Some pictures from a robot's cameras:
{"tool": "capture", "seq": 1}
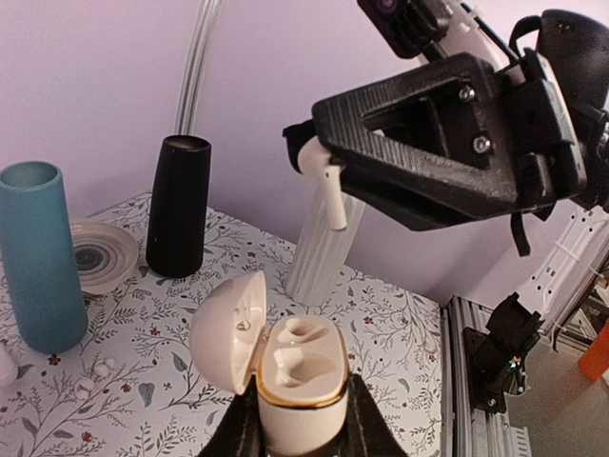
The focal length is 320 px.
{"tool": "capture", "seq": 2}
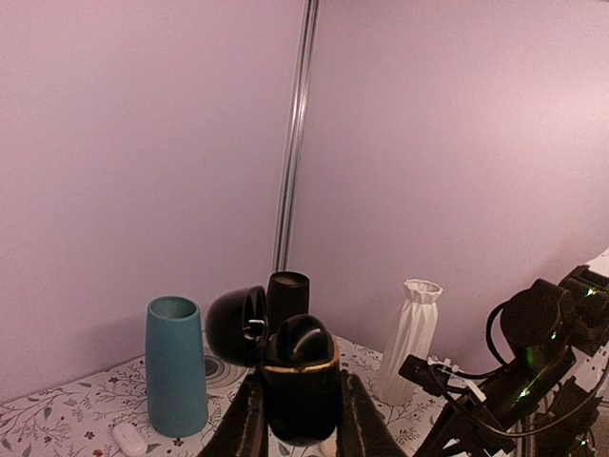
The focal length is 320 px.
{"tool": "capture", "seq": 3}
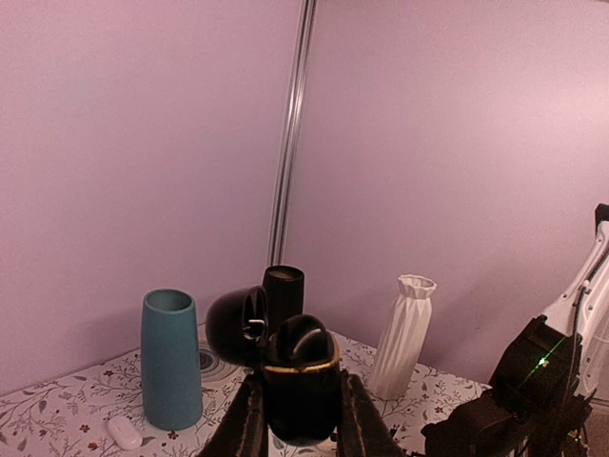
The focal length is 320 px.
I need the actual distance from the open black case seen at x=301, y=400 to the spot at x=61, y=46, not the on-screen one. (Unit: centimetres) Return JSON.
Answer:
{"answer_cm": 54.9}
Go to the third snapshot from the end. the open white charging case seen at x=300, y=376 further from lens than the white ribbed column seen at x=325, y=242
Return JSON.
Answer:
{"answer": false}
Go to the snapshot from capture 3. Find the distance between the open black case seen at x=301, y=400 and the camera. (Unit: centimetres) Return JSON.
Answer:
{"answer_cm": 7.5}
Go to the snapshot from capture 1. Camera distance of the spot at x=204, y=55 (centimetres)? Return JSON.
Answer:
{"answer_cm": 66.1}
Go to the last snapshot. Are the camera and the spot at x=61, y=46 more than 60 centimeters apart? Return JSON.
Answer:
{"answer": false}
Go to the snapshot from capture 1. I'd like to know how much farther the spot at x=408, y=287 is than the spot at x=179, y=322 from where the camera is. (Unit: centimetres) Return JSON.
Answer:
{"answer_cm": 29.0}
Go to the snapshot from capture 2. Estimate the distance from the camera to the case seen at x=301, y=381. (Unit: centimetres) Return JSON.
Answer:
{"answer_cm": 7.5}
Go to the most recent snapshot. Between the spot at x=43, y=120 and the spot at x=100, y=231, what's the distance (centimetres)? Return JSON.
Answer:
{"answer_cm": 21.2}
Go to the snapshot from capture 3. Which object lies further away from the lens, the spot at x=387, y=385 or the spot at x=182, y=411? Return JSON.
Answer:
{"answer": "spot at x=387, y=385"}
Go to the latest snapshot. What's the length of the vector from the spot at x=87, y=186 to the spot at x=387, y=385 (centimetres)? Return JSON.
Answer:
{"answer_cm": 63.5}
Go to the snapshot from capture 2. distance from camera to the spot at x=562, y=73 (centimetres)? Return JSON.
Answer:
{"answer_cm": 48.4}
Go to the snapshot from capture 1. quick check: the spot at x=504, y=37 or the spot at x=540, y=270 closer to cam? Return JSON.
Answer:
{"answer": "spot at x=540, y=270"}
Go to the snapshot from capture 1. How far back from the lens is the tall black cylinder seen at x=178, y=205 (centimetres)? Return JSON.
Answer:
{"answer_cm": 43.3}
